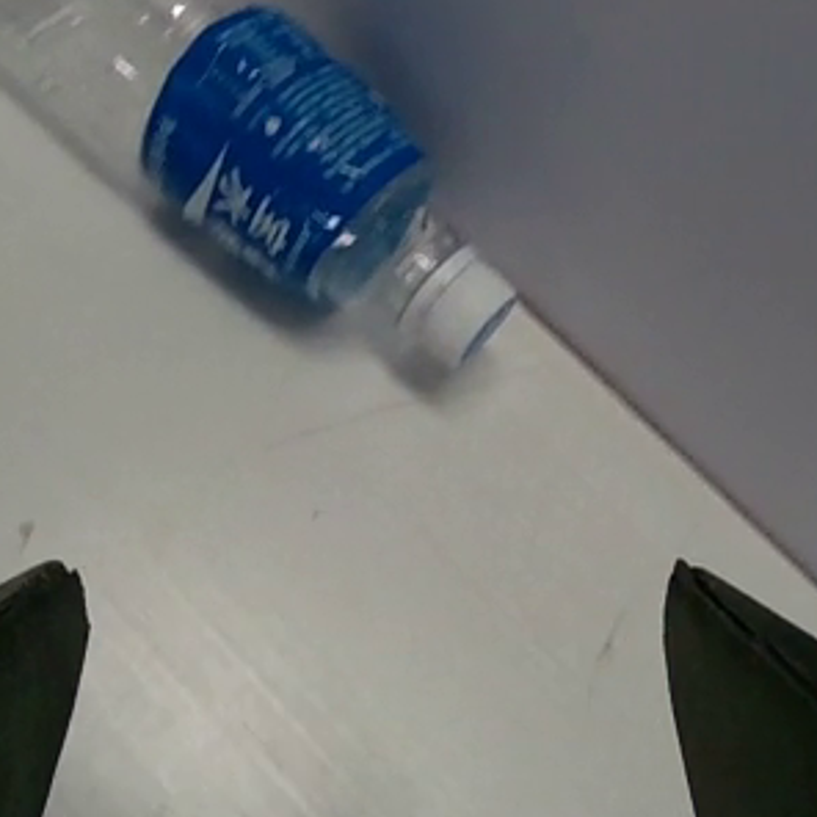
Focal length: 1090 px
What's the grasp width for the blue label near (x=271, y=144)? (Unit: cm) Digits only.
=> 6.8
